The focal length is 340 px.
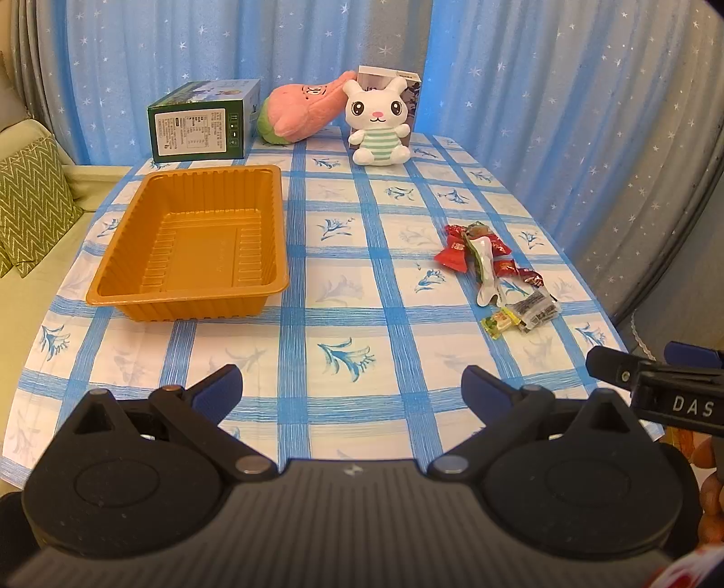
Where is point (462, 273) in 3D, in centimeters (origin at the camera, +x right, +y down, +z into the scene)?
(15.3, -1.8, 45.6)

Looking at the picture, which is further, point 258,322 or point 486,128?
point 486,128

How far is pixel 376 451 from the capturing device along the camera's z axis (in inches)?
10.64

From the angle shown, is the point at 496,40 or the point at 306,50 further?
the point at 306,50

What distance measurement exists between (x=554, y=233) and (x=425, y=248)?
868mm

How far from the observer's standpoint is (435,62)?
2.511ft

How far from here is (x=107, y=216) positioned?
444 mm

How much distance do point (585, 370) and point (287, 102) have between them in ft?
2.35

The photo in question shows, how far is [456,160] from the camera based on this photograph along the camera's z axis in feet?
2.49

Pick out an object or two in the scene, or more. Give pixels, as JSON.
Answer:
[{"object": "green zigzag cushion", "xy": [32, 203]}]

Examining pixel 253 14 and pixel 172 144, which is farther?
pixel 253 14

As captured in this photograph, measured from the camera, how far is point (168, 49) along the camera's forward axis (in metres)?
0.74

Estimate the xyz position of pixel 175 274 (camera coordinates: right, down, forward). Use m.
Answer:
(-0.224, -0.014, 0.384)

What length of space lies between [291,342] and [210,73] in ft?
2.93

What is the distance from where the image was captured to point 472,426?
29.3 cm

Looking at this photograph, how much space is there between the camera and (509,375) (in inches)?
13.33

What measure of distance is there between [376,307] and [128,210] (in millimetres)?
346

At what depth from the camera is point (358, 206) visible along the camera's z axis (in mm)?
539
